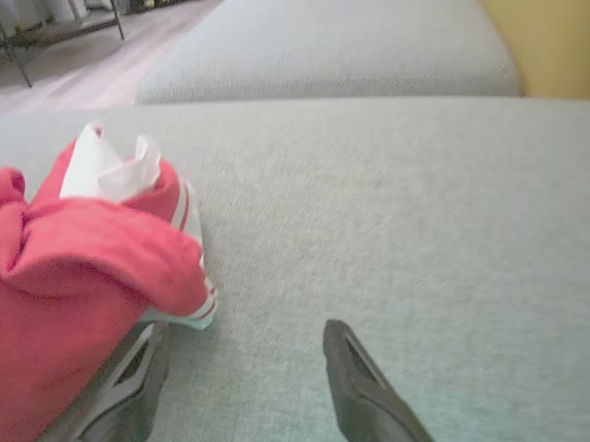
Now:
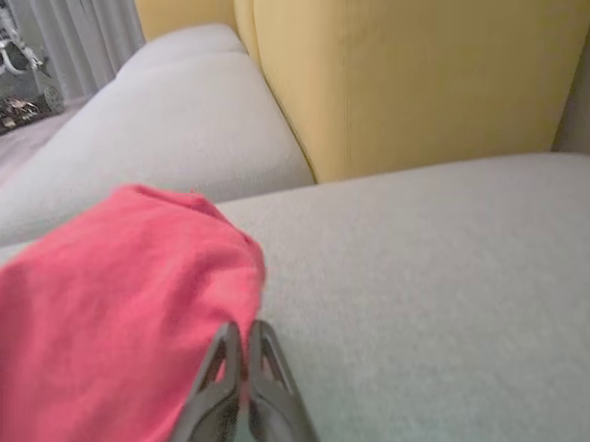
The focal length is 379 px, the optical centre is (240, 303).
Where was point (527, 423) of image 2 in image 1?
out of view
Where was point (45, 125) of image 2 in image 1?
[185, 9]
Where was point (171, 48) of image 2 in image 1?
out of view
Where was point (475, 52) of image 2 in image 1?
out of view
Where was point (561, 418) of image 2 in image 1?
out of view
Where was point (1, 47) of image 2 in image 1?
out of view
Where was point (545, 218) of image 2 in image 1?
out of view
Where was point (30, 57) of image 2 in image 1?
out of view
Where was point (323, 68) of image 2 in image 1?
out of view
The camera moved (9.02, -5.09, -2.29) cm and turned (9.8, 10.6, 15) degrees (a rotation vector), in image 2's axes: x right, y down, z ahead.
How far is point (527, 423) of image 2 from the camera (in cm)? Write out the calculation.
Match in image 1: out of view, so can't triangulate
Estimated depth ≈ 17.4 cm
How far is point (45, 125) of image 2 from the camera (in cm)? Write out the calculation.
Match in image 1: (185, 9)
Lens distortion: too large to triangulate
Estimated depth ≈ 275.8 cm
